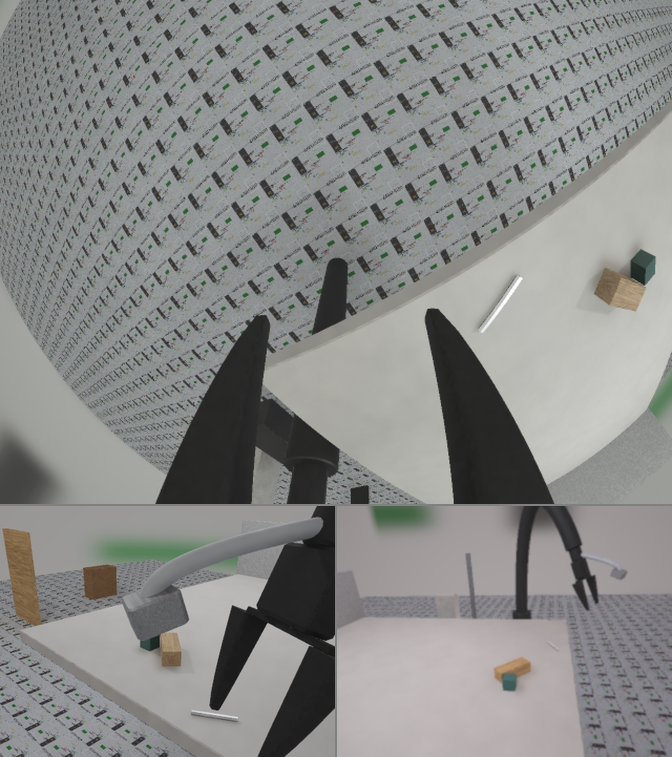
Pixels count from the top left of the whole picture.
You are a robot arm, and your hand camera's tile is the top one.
Question: What's the front-to-back distance from the cube @ (637, 267) to pixel (252, 55), relative to the camera, in millimetres? Number only.
Answer: 671

Question: What's the camera depth reading for the block @ (620, 290), in millimetres? Number only.
Answer: 194

Question: Estimate the camera's range to pixel (503, 292). (in millimetres) Number only.
Answer: 237

Question: how far the block @ (620, 290) from the cube @ (637, 267)
(in millimetres) Number only.
Answer: 72

Question: How far does the camera sit from pixel (228, 204), in millimetres? Number only.
Answer: 1090

Question: Where along the depth axis is pixel (296, 217), counting from the camera, in millimetres? Number only.
Answer: 1092

Question: Taking depth into account, what's the distance between pixel (296, 217) and pixel (179, 130), in millimetres? Number only.
Answer: 679

